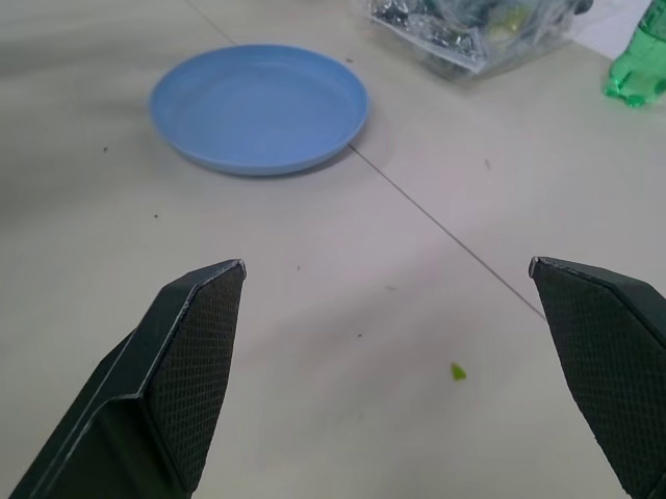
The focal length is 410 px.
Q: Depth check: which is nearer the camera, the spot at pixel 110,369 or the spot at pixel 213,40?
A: The spot at pixel 110,369.
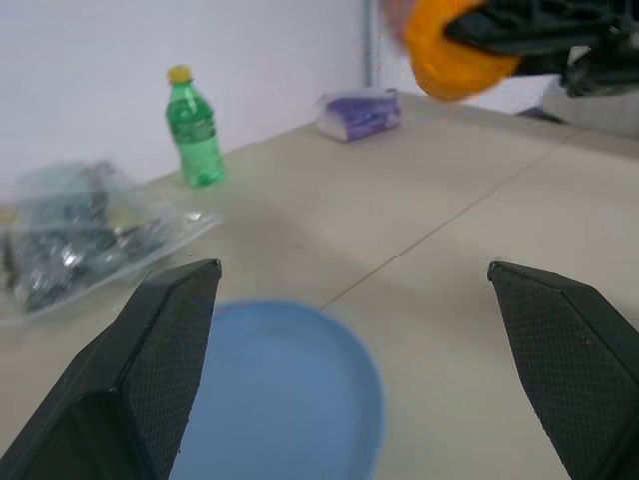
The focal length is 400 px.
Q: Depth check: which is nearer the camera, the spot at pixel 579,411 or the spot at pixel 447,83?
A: The spot at pixel 579,411.
